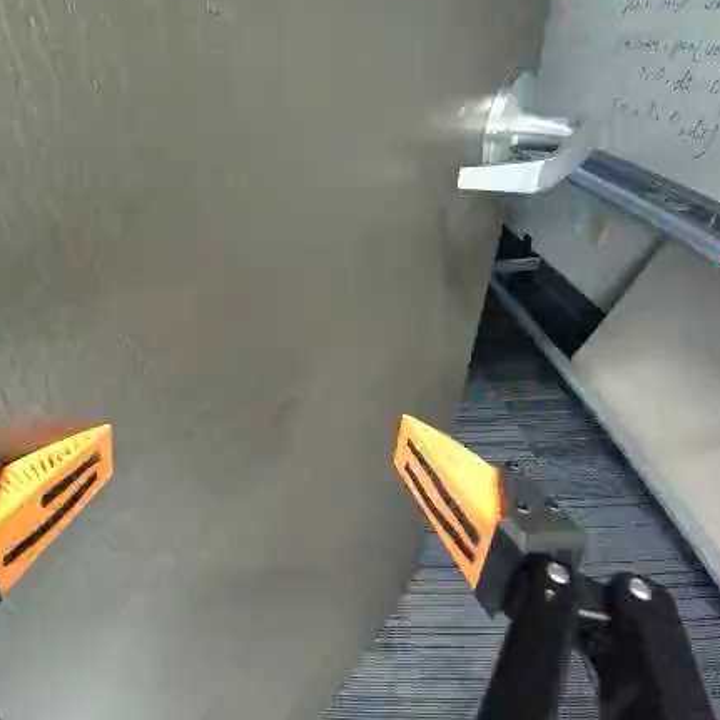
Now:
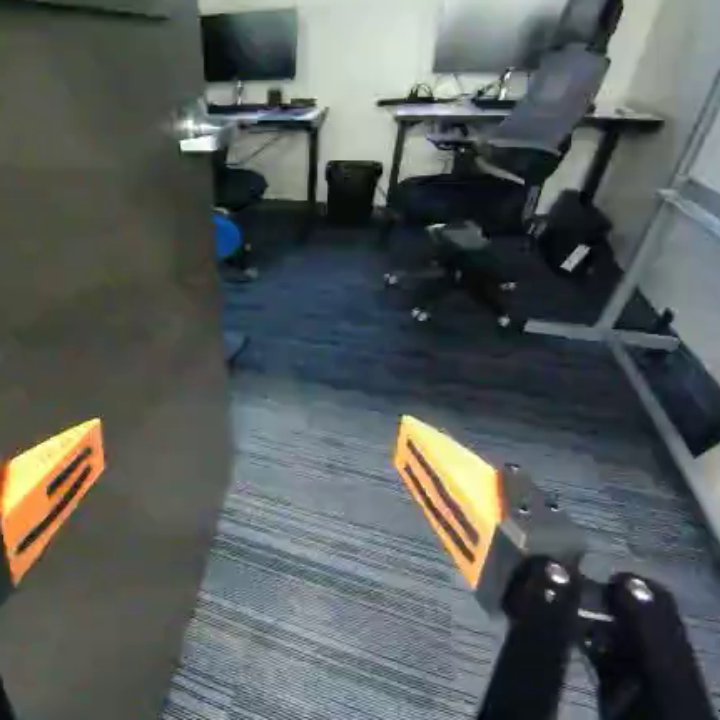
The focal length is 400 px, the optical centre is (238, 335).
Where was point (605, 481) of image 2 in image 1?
[503, 398]
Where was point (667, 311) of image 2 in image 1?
[526, 235]
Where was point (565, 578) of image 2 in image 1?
on the gripper
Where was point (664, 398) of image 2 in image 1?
[537, 312]
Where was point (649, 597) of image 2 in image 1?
on the gripper
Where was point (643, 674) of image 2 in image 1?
on the gripper
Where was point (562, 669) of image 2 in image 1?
on the gripper
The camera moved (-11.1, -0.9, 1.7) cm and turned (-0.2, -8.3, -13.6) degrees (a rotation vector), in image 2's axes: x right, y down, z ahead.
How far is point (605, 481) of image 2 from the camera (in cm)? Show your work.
Match in image 1: (503, 398)
Lens distortion: too large to triangulate
Estimated depth ≈ 117.2 cm
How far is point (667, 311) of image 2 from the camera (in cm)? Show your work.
Match in image 1: (526, 235)
Lens distortion: too large to triangulate
Estimated depth ≈ 162.8 cm
